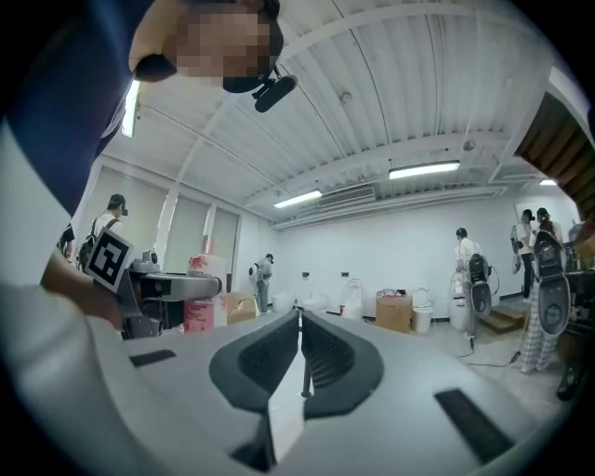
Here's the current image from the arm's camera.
what depth is point column 231, row 215 at
Reply in plain English.
Roughly 3.9m.
Which is the more faraway one, point column 251, row 152 or point column 306, row 202? Reply in plain English.
Point column 306, row 202, by depth.
Is the separation between point column 235, row 308 and the camera under 3m? Write 1 for yes and 0 for no.
1
Distance of point column 244, row 126 from the lens? Reply in plain English.
Somewhere near 1.6m.
Given point column 324, row 152 and point column 223, row 192, return the one closer to the camera. Reply in plain English.
Closer: point column 324, row 152
From point column 306, row 202, how far is point column 231, row 215? Reply in plain English.
Estimated: 2.2m.
